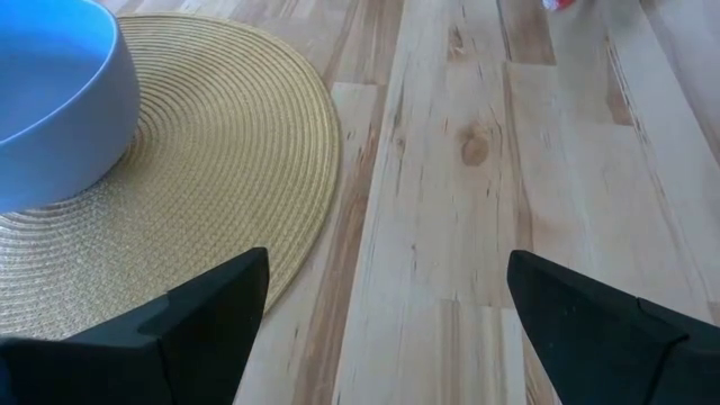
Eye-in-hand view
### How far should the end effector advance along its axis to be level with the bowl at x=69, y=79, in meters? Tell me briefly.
About 0.174 metres, forward only.

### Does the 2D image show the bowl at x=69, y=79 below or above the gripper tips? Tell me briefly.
In the 2D image, the bowl at x=69, y=79 is above the gripper tips.

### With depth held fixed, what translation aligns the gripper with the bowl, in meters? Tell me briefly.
Move 0.219 metres to the left and 0.053 metres up.

